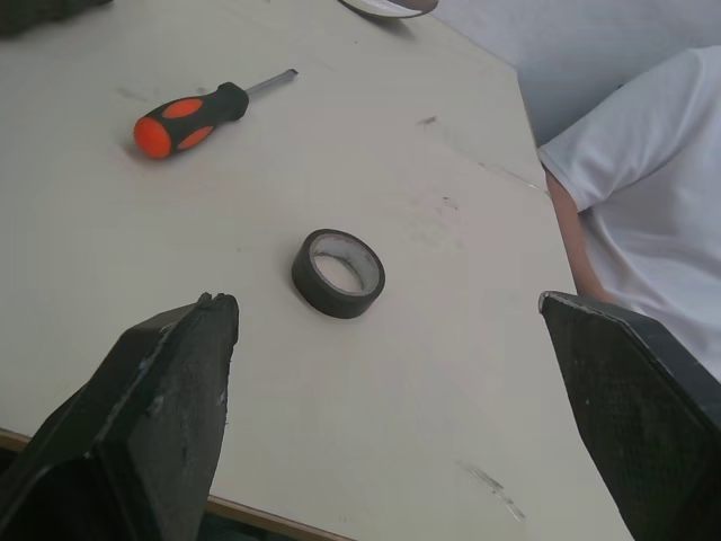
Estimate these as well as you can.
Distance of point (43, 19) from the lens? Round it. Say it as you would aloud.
Twenty-seven centimetres.
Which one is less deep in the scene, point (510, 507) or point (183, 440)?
Point (183, 440).
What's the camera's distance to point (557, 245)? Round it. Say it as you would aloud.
Forty-three centimetres.
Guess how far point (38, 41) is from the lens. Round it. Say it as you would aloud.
Twenty-six centimetres.
